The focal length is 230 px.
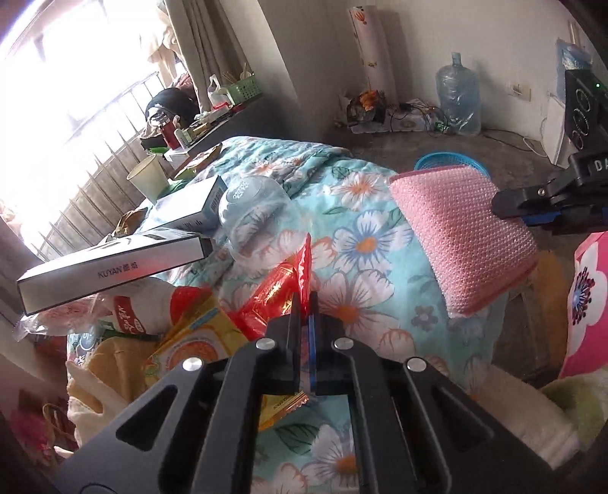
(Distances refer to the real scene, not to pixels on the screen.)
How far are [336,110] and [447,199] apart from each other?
1569 mm

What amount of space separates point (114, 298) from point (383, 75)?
1569mm

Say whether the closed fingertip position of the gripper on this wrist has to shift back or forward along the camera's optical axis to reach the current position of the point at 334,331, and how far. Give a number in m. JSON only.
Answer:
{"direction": "back", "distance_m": 0.034}

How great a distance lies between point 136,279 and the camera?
0.486 ft

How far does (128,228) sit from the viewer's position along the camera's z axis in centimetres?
36.1

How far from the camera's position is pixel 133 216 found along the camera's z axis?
373 millimetres

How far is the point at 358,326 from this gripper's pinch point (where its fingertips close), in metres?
0.053

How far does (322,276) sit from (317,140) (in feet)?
4.566

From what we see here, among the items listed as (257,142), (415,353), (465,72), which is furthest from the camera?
(465,72)

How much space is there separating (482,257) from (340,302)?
10.9cm

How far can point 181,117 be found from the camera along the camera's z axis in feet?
3.877

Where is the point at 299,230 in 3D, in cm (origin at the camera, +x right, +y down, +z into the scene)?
(-0.7, -1.2, 23.7)

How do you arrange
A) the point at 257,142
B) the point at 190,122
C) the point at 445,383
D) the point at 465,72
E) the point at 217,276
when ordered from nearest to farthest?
the point at 445,383 < the point at 217,276 < the point at 257,142 < the point at 465,72 < the point at 190,122

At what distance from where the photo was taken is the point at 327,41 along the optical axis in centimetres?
114.1

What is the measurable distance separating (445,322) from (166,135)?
135.2 centimetres

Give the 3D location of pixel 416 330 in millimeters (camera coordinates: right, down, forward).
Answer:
(75, 60, 137)

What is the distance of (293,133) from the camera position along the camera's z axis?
141.3cm

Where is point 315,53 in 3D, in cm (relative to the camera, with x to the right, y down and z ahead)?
(5.7, -118.5, 111.1)

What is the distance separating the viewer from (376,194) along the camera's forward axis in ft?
0.750

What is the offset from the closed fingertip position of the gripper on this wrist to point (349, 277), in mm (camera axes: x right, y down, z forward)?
(35, -6, 56)

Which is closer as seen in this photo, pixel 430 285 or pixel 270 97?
pixel 430 285

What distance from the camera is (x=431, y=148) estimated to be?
103.4 cm

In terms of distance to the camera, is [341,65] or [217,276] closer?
[217,276]

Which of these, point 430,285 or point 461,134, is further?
point 461,134

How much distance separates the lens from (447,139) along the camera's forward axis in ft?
3.432

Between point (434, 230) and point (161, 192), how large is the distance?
0.463m

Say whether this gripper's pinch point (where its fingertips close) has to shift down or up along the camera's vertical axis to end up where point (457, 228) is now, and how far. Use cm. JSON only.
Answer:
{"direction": "up", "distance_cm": 4.3}
